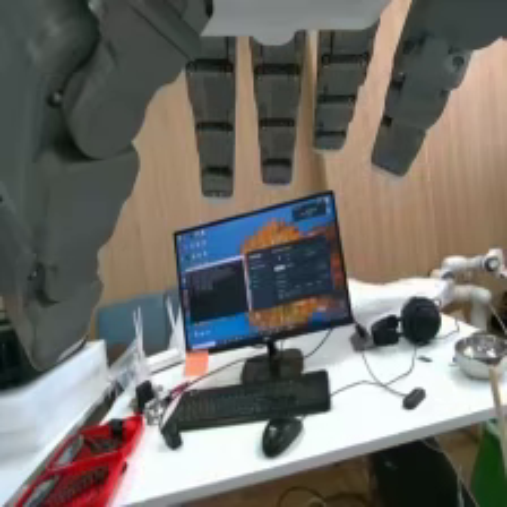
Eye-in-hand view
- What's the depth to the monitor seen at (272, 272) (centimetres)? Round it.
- 101 centimetres
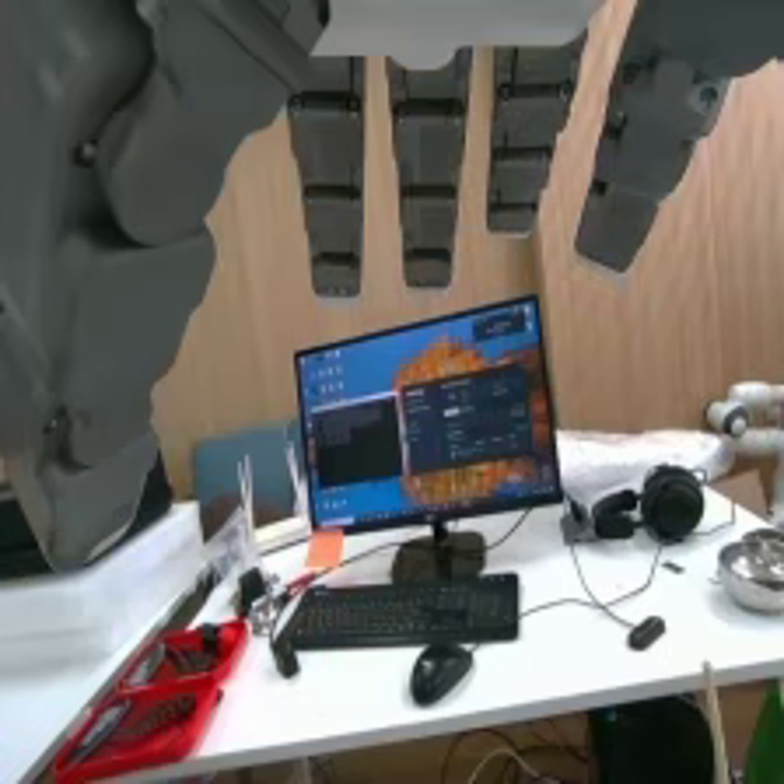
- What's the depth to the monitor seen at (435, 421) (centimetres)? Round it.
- 103 centimetres
